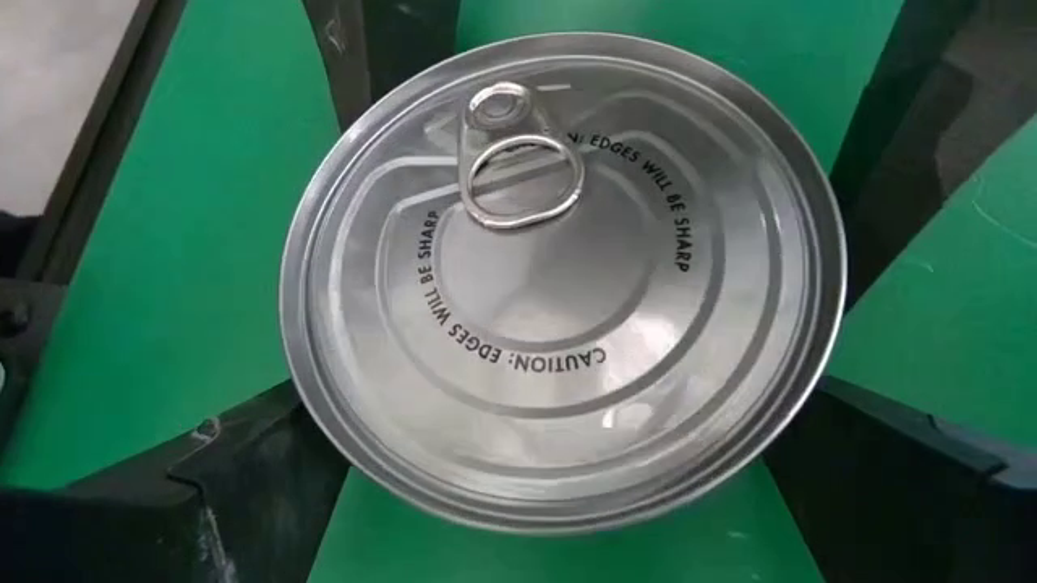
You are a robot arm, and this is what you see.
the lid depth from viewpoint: 3 inches
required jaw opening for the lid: 3 inches
